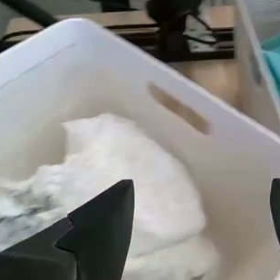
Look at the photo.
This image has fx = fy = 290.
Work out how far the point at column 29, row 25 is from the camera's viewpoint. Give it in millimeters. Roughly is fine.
683

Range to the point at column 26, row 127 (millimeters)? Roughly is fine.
357

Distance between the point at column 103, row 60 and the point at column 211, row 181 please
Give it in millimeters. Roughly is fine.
183

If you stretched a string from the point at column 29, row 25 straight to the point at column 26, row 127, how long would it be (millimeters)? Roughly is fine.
421

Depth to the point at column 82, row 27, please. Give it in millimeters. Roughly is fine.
337

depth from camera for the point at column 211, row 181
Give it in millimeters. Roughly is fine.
314

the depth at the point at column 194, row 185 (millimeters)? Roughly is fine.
326

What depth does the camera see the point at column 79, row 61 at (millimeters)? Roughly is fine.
358

